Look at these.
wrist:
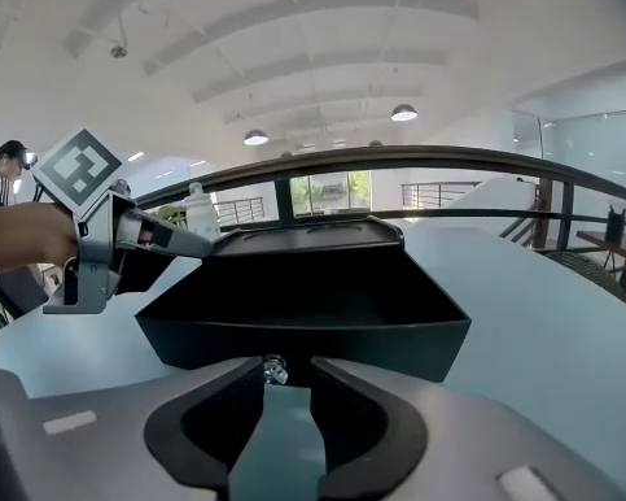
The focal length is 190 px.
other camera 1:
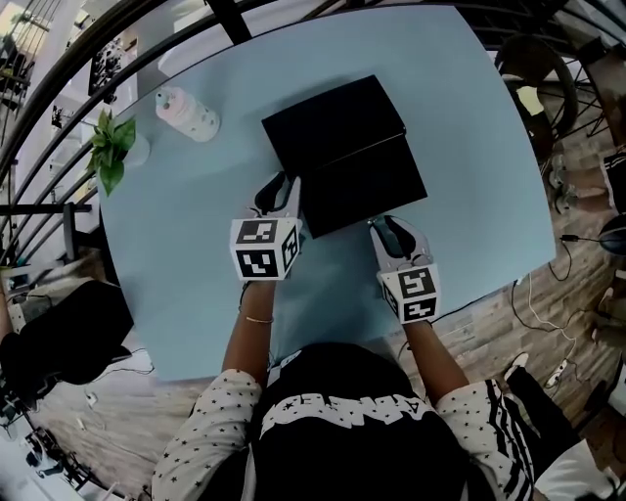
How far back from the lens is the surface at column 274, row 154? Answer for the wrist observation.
About 681 centimeters from the camera.
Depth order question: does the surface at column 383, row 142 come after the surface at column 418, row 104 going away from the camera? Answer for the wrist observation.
yes
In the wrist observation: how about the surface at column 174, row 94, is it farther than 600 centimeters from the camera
no
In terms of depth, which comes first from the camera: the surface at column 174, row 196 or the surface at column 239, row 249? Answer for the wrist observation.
I'd say the surface at column 239, row 249.
